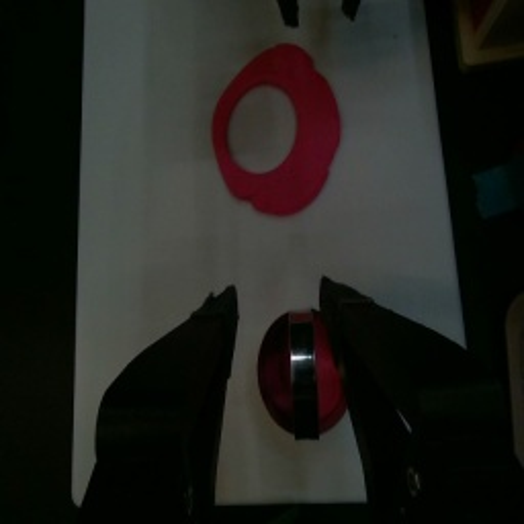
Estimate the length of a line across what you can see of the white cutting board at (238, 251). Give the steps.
Physical size ≈ 27.0 cm
Edges: (80, 251), (451, 251)
Size in the image = 451 − 80 = 371 px
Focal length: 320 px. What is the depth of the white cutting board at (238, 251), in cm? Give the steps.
Depth = focal length × physical size ÷ size in the image = 320 × 27.0 ÷ 371 = 23.3 cm
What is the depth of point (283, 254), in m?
0.228
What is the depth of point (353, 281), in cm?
22.0
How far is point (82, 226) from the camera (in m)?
0.248
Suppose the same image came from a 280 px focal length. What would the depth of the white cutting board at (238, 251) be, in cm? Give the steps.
Depth = focal length × physical size ÷ size in the image = 280 × 27.0 ÷ 371 = 20.4 cm
